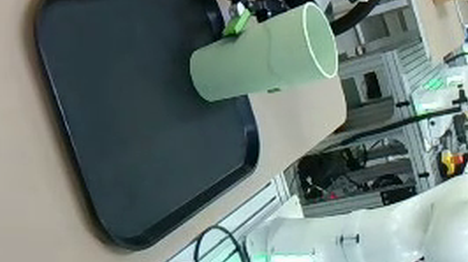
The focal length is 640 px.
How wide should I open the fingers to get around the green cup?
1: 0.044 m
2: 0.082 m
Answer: 2
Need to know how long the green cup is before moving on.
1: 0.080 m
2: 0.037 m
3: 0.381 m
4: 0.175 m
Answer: 4
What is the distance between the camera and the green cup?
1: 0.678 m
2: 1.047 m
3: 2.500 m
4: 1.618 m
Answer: 1
